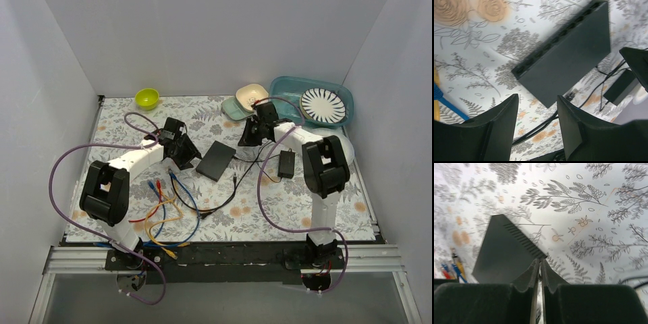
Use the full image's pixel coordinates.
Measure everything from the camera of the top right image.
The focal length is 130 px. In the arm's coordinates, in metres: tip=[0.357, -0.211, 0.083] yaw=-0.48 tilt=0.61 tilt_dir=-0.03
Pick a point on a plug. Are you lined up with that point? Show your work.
Plug: pixel (573, 91)
Spot straight below the gripper: (523, 81)
Gap right in the image: about 0.134 m
Gap up in the image: about -0.091 m
Image right, in the arm's axes = (cos(yaw), sin(yaw)) = (cos(-0.48), sin(-0.48)) = (0.887, -0.462)
Image up, in the arm's axes = (-sin(yaw), cos(yaw)) = (0.462, 0.887)
Move = gap right * image right + gap up * image up = 0.134 * (0.887, -0.462) + (-0.091) * (0.462, 0.887) = (0.077, -0.143) m
New position = tip + move = (0.357, -0.211) + (0.077, -0.143) = (0.434, -0.354) m
Distance to move = sqrt(0.077^2 + (-0.143)^2) = 0.162 m
Lined up (within 0.02 m)? 0.162 >= 0.02, so no
